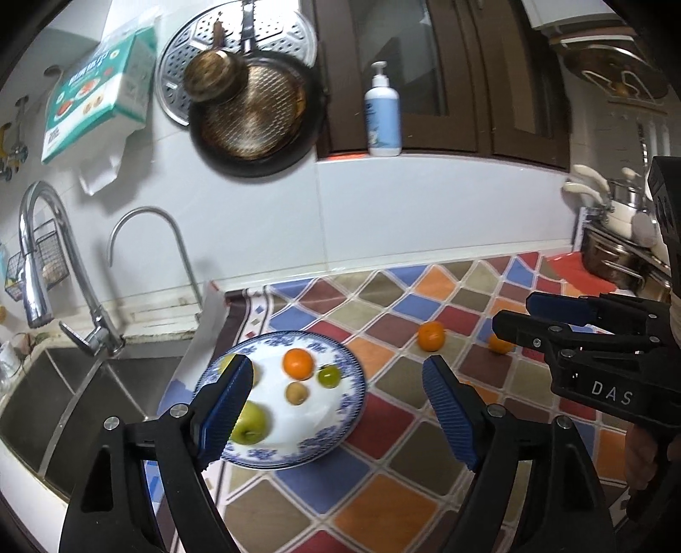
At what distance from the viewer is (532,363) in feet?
0.912

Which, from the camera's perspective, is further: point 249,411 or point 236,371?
point 249,411

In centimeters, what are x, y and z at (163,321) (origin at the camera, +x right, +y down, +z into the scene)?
(-37.1, 6.9, 46.7)

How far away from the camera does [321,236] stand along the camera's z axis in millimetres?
462

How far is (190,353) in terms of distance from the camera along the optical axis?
326mm

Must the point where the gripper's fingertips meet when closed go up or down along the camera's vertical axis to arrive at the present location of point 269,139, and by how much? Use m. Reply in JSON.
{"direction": "up", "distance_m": 0.259}

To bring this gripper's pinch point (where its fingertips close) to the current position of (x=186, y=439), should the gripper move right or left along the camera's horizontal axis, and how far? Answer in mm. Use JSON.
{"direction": "left", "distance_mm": 47}

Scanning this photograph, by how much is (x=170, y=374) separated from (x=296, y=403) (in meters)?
0.250

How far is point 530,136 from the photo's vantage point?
453 mm

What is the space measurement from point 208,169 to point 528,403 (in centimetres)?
58.3

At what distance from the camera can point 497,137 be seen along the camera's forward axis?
1.489 feet

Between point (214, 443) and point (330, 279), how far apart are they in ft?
1.345

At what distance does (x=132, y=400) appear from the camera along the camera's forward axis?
0.990ft

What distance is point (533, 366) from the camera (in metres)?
0.273

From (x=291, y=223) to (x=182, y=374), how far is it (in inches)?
12.06

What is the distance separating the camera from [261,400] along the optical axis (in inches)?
11.28

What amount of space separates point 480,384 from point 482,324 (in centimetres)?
12.9

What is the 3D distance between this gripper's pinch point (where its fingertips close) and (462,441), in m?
0.076

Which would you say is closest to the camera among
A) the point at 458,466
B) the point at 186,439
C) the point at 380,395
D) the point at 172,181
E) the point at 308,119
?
the point at 186,439

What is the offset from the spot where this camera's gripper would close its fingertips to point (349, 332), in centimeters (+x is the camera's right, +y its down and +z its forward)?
(1.9, 3.1, 26.4)

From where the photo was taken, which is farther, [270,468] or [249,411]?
[249,411]

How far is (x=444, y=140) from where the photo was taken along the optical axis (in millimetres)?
459

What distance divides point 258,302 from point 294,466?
0.328 meters

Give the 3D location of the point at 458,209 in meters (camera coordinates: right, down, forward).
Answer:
(0.241, -0.158, 0.466)

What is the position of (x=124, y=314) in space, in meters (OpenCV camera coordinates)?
(-0.501, 0.058, 0.462)

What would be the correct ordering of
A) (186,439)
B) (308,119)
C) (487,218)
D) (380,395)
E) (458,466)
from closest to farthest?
(186,439) < (458,466) < (380,395) < (308,119) < (487,218)

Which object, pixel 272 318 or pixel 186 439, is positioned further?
pixel 272 318
